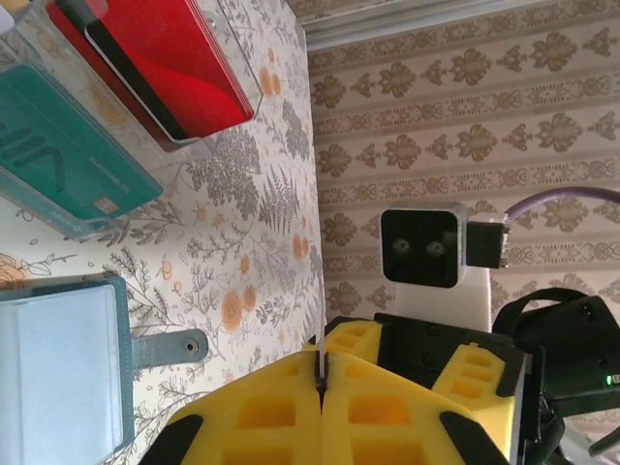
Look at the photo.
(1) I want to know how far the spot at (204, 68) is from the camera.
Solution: 185 mm
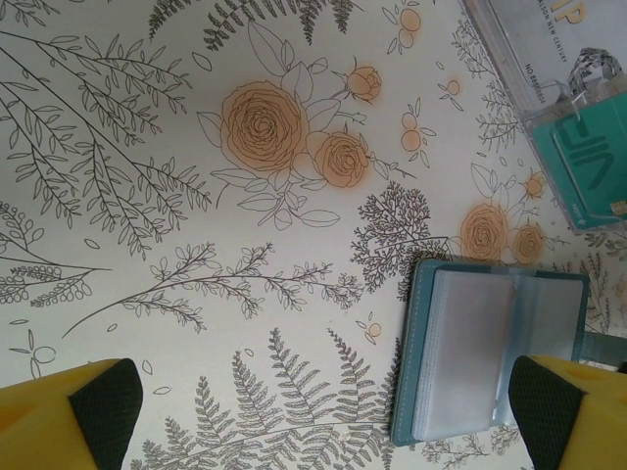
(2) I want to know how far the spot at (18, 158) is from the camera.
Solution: 132 mm
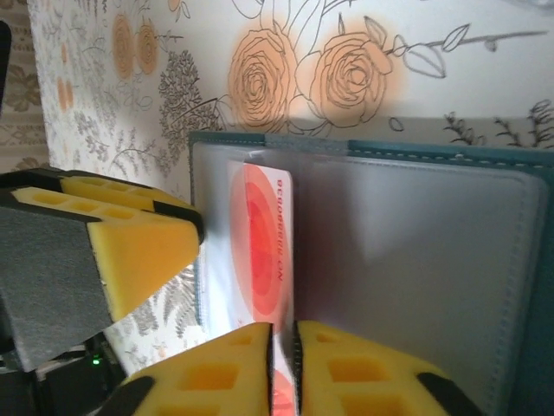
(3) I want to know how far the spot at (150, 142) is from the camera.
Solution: 211 mm
